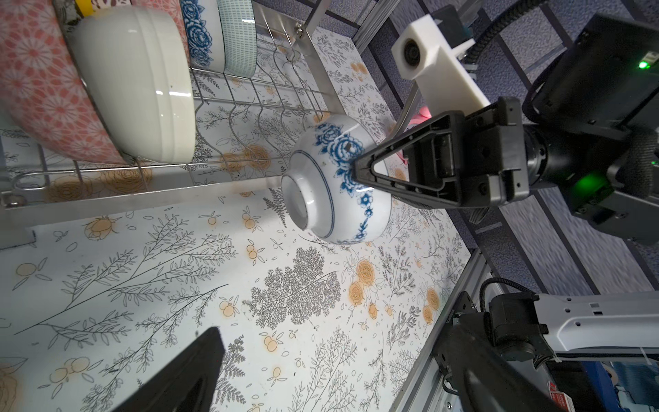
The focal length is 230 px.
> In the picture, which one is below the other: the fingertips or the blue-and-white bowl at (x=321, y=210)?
The fingertips.
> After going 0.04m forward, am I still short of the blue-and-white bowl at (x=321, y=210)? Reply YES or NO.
YES.
